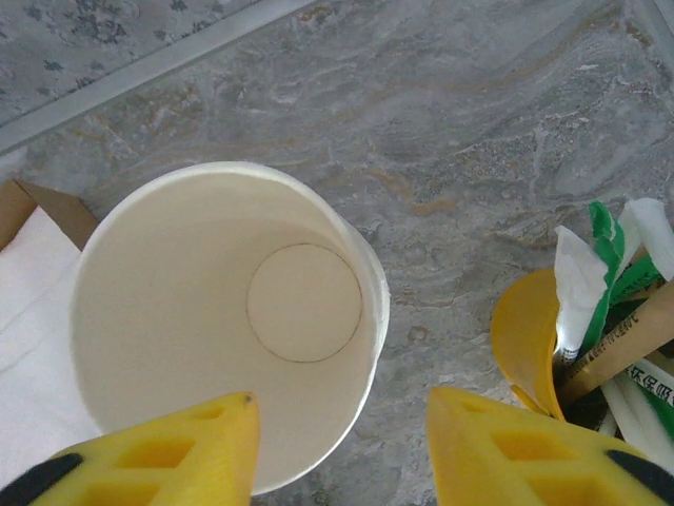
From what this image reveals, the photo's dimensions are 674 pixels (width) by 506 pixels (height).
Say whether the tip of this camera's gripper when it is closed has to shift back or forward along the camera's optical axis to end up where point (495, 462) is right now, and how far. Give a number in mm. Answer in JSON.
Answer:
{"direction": "back", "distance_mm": 33}

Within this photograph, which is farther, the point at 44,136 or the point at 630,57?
the point at 44,136

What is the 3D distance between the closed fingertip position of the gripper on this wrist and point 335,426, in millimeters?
45

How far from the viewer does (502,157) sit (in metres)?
0.294

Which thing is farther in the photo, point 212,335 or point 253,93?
point 253,93

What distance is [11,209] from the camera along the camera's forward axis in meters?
0.299

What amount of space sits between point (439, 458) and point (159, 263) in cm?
10.5

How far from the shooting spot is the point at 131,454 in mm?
67

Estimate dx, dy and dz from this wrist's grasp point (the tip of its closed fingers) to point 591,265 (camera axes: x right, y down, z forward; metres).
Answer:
(0.065, -0.032, 0.013)

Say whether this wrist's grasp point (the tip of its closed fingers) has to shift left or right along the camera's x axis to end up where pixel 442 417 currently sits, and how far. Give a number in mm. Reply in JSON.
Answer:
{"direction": "right", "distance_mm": 19}

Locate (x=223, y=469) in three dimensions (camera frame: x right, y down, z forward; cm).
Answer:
(-1.9, 3.6, 6.8)

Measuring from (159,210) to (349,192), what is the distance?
198 mm

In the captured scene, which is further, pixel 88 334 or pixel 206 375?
pixel 206 375

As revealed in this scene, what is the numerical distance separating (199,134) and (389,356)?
0.227 m

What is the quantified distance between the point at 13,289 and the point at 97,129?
143 millimetres

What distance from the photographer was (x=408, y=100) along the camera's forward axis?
0.307 metres

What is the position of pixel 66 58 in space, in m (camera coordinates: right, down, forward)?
(-0.221, -0.159, 0.331)

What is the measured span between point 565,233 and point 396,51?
0.824 ft

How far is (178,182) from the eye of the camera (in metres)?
0.113

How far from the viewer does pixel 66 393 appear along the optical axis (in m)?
0.294

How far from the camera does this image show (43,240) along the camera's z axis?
308 mm

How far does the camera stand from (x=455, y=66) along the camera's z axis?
12.01 inches

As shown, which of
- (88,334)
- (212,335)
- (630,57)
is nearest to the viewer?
(88,334)

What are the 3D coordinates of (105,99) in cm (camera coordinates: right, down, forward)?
(-19.7, -13.0, 34.4)

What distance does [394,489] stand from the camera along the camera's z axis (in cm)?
28.6

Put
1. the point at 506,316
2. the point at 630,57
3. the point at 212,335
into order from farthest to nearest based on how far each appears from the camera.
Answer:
1. the point at 630,57
2. the point at 506,316
3. the point at 212,335

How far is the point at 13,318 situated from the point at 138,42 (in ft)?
0.795
